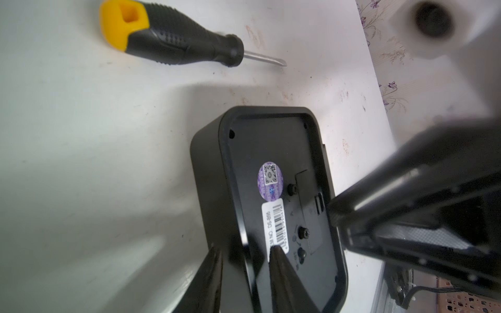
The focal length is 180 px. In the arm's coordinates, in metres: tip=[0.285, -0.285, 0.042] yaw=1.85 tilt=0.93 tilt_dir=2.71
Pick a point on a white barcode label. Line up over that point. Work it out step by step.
White barcode label: at (276, 225)
Spot straight below the gripper: (247, 253)
Gap right in the image ≈ 0.019 m
Gap up in the image ≈ 0.012 m
Image right, in the arm's axes = (cos(yaw), sin(yaw)) = (cos(1.85), sin(1.85)) = (-0.276, 0.961)
Image up, in the arm's axes = (-sin(yaw), cos(yaw)) = (-0.961, -0.276)
Move = gap right · image right + gap up · image up = 0.019 · (-0.276, 0.961) + 0.012 · (-0.961, -0.276) = (-0.017, 0.015) m
Goal = tip + move = (0.285, -0.285) + (-0.017, 0.015) = (0.268, -0.270) m
Distance to move = √((-0.017)² + 0.015²) = 0.023 m
Lined up to begin with (within 0.02 m)? 0.023 ≥ 0.02, so no
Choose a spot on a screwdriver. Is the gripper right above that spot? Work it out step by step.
Screwdriver: at (173, 38)
Spot straight below the gripper: (247, 253)
Gap right in the image ≈ -0.043 m
Gap up in the image ≈ 0.107 m
Image right, in the arm's axes = (cos(yaw), sin(yaw)) = (cos(1.85), sin(1.85)) = (-0.276, 0.961)
Image up, in the arm's axes = (-sin(yaw), cos(yaw)) = (-0.961, -0.276)
Move = gap right · image right + gap up · image up = -0.043 · (-0.276, 0.961) + 0.107 · (-0.961, -0.276) = (-0.091, -0.071) m
Goal = tip + move = (0.285, -0.285) + (-0.091, -0.071) = (0.194, -0.356) m
Distance to move = √((-0.091)² + (-0.071)²) = 0.115 m
Lined up (within 0.02 m)? 0.115 ≥ 0.02, so no
